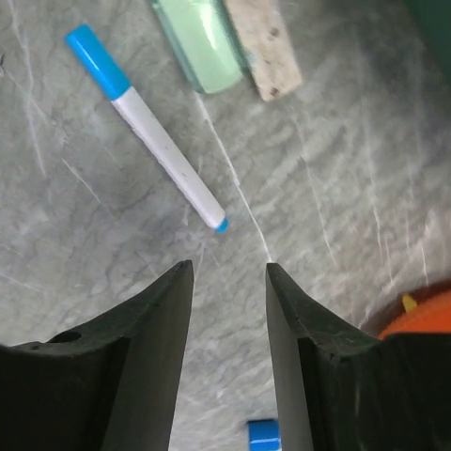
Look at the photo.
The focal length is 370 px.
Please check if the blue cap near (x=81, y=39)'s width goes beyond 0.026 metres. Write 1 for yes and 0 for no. 0
